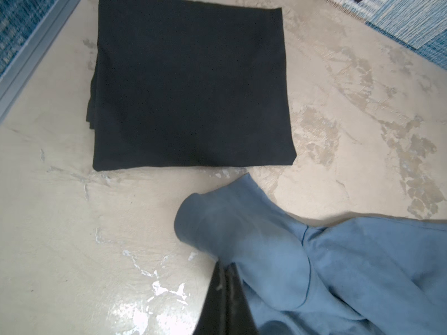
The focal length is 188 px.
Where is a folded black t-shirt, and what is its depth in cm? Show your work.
Pixel: (191, 87)
Edge pixels: (90, 85), (286, 80)
Apparent size = √((286 − 90)² + (85 − 80)²) = 196 px
Real size ≈ 25.6 cm
Depth = focal length × real size ÷ apparent size = 188 × 25.6 ÷ 196 = 24.6 cm
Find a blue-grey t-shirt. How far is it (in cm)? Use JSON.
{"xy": [374, 275], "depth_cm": 25.2}
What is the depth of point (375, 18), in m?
0.38
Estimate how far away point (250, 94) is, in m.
0.26
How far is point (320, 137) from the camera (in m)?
0.30
